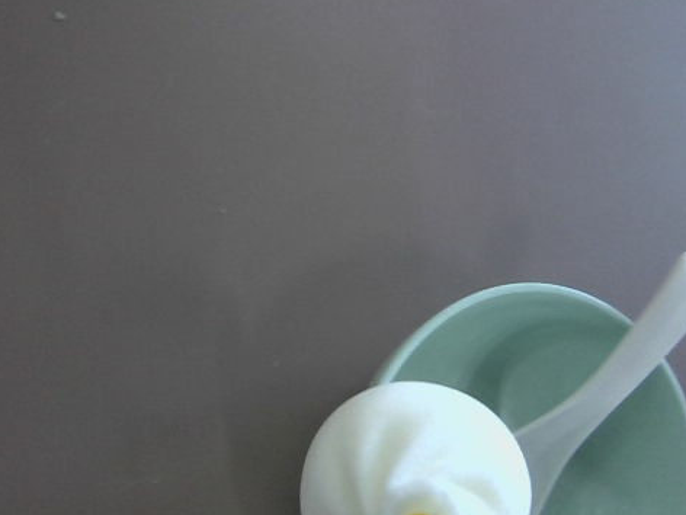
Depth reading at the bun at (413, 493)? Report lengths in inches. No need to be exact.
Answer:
7
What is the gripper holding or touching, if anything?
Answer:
No gripper fingers are visible, so it isn't clear whether anything is being held.
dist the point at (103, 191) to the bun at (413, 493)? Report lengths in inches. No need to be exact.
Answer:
6
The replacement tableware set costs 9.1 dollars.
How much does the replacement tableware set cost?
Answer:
9.1 dollars
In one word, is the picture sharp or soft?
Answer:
Soft
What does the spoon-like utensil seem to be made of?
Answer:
It seems to be made of plastic.
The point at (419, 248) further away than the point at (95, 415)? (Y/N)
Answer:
Y
